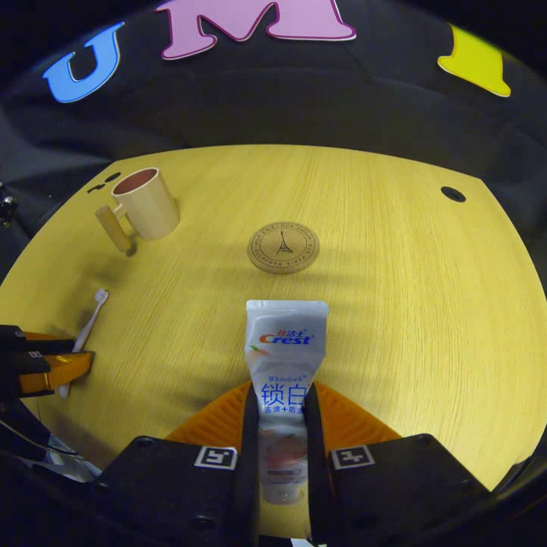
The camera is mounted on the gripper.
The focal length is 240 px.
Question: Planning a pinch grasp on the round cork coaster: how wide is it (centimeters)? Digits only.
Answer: 9.0

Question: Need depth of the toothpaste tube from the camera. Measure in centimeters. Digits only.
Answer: 14.0

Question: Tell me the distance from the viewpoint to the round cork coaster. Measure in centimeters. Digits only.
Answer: 31.0

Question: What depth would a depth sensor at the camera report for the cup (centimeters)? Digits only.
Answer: 28.7

